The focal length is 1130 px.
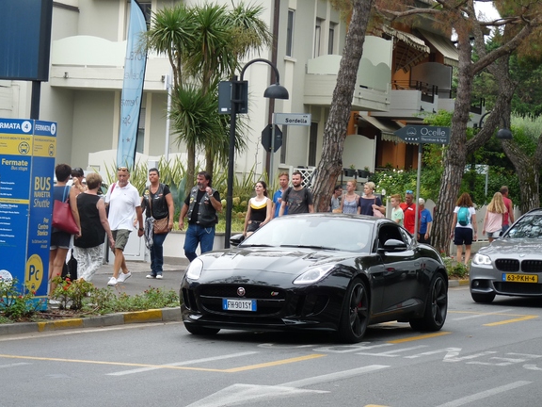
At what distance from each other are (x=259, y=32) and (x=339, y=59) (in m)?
8.56

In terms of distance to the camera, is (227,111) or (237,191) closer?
(227,111)

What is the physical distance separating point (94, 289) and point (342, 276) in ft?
11.1

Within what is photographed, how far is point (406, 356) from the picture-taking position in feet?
36.3

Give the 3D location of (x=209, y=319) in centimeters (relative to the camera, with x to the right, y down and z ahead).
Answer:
(-64, 121, 1174)

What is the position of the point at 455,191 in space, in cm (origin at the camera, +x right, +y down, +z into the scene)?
(429, -27, 2606)

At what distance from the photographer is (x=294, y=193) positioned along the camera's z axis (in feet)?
63.7

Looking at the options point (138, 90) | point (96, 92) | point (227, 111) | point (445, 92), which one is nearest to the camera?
point (227, 111)

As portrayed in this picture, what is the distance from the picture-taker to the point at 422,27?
45232mm

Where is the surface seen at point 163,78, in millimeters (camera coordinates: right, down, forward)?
(-3333, -3857, 34842)

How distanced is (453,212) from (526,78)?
50277 millimetres

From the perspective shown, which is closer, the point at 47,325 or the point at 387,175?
the point at 47,325

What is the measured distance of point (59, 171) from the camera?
47.9 feet

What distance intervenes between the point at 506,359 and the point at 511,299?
8.75 m

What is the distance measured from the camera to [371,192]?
907 inches

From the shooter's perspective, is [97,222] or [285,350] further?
[97,222]

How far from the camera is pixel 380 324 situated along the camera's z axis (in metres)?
14.7

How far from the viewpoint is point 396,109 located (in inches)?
1616

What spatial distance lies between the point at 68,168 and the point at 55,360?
16.6 ft

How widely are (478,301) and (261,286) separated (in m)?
8.13

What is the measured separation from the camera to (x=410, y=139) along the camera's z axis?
22.3m

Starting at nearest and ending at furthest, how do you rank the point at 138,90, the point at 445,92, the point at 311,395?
the point at 311,395
the point at 138,90
the point at 445,92

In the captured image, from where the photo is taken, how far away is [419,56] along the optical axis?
4492 centimetres
